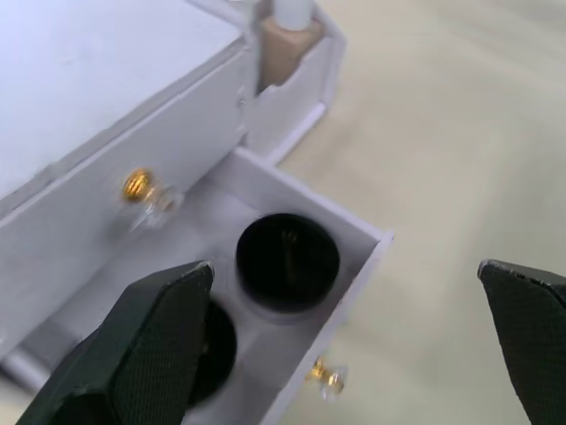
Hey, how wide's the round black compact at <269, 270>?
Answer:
5.1 centimetres
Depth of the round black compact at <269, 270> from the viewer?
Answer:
19.4 centimetres
